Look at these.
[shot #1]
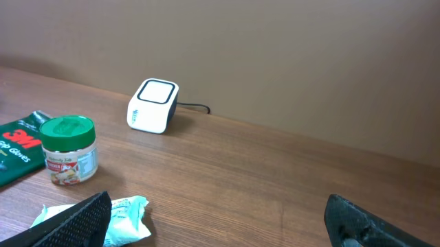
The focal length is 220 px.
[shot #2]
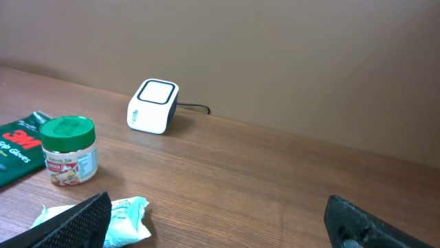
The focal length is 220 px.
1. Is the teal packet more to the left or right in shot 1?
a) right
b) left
b
